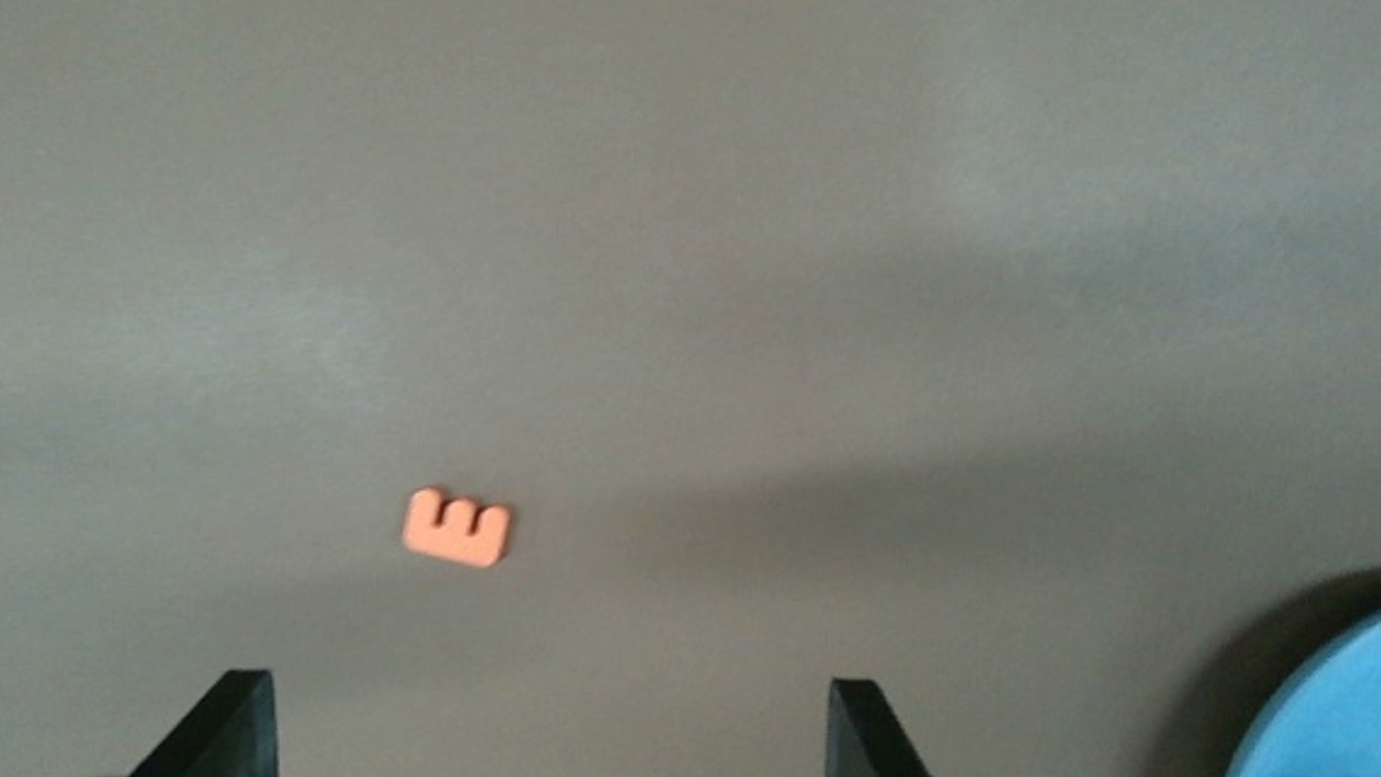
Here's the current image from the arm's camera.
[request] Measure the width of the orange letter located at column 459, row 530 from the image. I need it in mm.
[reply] 22 millimetres
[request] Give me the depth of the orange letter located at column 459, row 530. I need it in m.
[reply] 0.308 metres
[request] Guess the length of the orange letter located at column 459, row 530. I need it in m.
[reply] 0.034 metres
